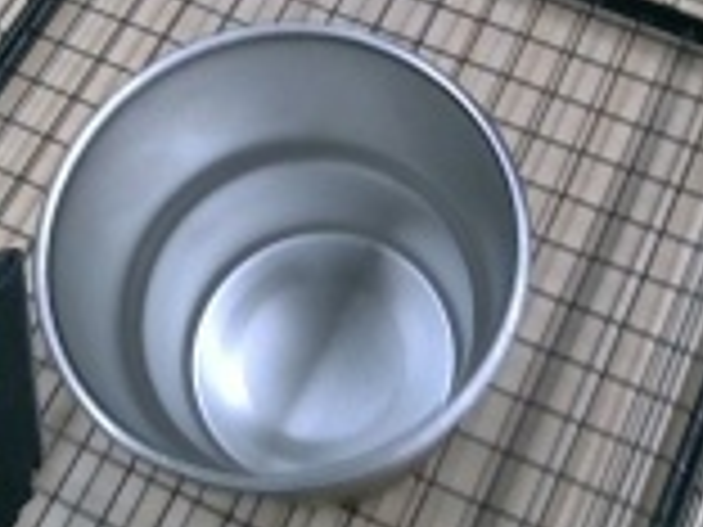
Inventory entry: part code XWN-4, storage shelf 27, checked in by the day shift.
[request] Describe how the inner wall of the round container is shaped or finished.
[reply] The smooth, shiny inner wall has a ring-shaped step partway down.
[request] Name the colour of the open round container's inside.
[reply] Silvery grey
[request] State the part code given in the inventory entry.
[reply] XWN-4
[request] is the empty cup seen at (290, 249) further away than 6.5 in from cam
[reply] yes
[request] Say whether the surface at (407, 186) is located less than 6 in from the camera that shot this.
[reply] no
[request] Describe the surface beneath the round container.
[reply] It stands on a dark wire grid over a pale, beige surface.
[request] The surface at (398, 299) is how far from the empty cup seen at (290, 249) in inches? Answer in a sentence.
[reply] It's about 1.2 in.
